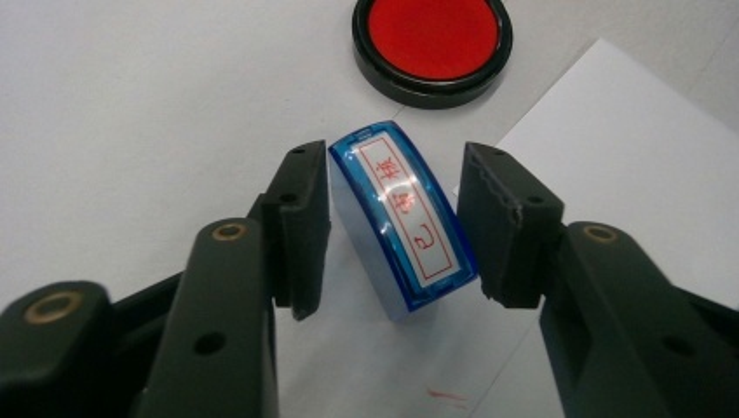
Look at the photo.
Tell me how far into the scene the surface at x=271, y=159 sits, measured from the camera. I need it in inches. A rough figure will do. 6
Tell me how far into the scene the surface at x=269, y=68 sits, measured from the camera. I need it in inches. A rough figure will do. 6
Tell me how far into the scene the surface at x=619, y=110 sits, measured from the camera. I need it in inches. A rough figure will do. 6
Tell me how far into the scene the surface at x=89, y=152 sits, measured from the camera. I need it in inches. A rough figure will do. 6
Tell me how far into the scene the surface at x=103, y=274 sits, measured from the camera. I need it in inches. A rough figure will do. 5
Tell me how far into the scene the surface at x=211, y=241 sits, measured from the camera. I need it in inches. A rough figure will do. 3
